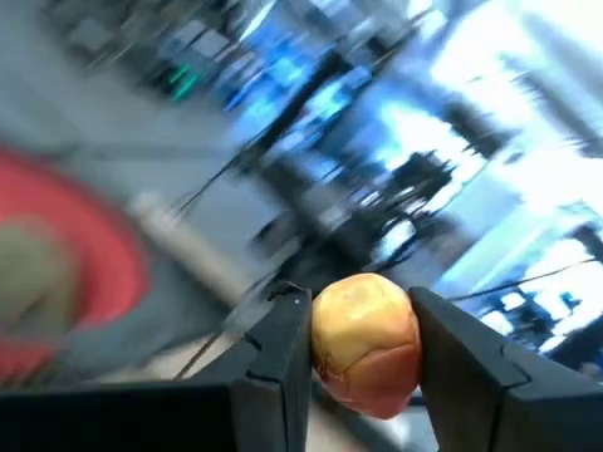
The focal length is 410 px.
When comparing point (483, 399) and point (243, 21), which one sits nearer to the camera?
point (483, 399)

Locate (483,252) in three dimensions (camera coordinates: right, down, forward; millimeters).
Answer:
(1881, 279, 4096)

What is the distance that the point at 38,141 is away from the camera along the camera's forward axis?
2.424 meters

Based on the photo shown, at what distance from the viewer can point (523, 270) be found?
3953 millimetres

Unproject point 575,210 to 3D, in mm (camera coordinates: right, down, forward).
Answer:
(2623, -151, 3713)

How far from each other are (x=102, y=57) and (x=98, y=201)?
4.510m

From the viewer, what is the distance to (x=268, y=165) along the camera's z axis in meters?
1.211

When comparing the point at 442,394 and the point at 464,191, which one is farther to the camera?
the point at 464,191

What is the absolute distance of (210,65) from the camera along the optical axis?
448.2 centimetres

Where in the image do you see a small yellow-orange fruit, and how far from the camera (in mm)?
(362, 342), 85 mm

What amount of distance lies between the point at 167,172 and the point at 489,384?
3.384 m

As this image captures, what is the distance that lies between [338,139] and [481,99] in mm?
3278

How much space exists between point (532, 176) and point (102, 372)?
4257 millimetres

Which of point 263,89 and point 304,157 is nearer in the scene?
point 304,157

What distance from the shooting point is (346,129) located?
42.02 inches

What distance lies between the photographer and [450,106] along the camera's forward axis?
3.858 meters

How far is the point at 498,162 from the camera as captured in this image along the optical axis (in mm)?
3857

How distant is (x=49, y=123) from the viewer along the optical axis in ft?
8.712
